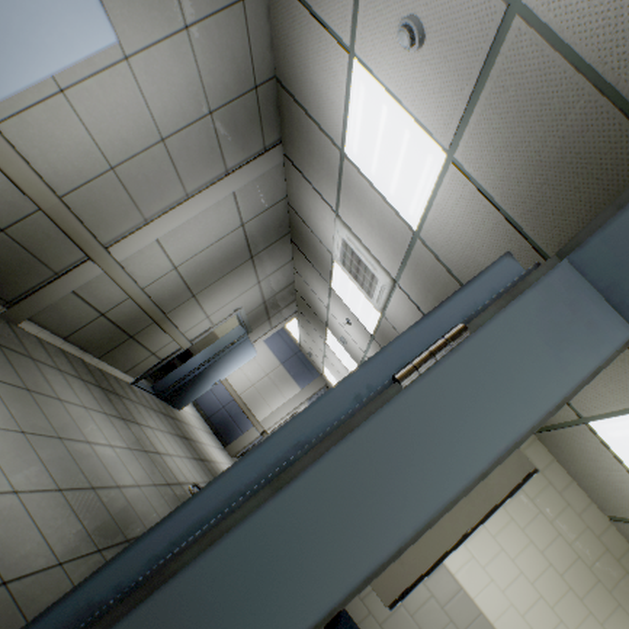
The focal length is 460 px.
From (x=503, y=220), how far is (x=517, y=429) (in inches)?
94.2

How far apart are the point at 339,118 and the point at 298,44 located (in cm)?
60

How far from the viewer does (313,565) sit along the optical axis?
73 centimetres

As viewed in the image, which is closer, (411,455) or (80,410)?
(411,455)

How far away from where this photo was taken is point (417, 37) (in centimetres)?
259

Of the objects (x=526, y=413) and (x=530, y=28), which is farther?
(x=530, y=28)

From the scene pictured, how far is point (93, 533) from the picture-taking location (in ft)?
10.6

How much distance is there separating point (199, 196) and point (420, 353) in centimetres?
459

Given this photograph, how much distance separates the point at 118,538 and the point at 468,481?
351cm

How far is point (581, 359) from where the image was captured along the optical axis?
850 millimetres

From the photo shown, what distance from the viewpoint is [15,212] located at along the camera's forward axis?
387 cm

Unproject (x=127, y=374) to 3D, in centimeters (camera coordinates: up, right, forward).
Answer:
(-95, -288, 740)

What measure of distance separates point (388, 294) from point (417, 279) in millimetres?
796

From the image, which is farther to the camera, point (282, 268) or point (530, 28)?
point (282, 268)

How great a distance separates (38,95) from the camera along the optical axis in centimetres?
329

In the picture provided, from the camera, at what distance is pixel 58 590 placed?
2476mm

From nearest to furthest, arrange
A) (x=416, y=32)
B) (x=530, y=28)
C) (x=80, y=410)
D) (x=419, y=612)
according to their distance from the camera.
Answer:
1. (x=530, y=28)
2. (x=416, y=32)
3. (x=419, y=612)
4. (x=80, y=410)

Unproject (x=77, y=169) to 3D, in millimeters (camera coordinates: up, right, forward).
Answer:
(1127, -1849, 3918)

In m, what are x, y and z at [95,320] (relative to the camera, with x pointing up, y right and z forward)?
(-0.09, -2.56, 5.71)

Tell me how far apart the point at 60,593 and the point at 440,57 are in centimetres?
353

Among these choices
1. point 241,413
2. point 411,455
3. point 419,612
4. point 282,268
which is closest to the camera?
point 411,455

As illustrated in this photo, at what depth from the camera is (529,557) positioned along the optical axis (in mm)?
3879

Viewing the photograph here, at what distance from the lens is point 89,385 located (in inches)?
221
